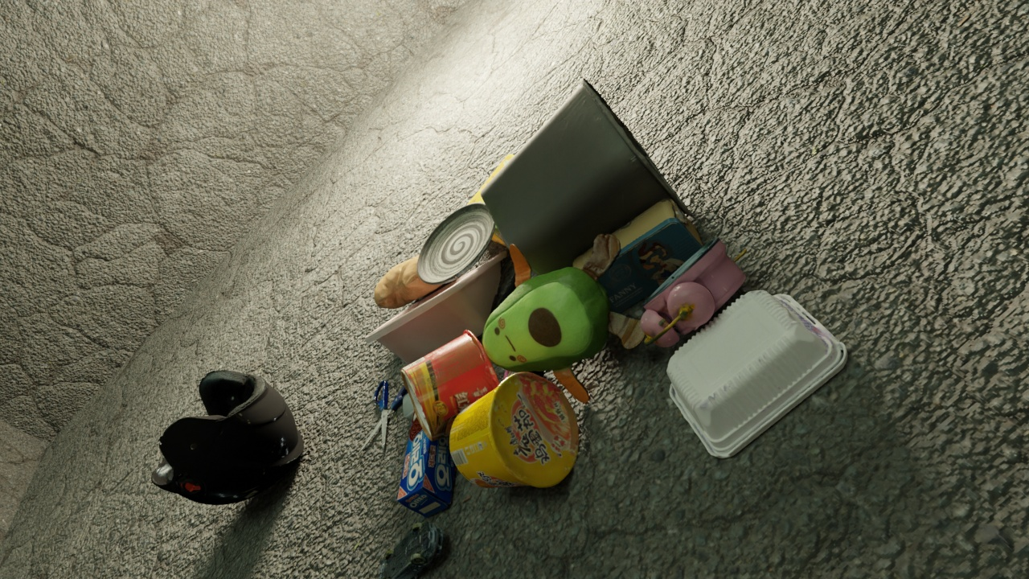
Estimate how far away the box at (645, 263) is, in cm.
98.6
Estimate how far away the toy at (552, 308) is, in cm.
95.6
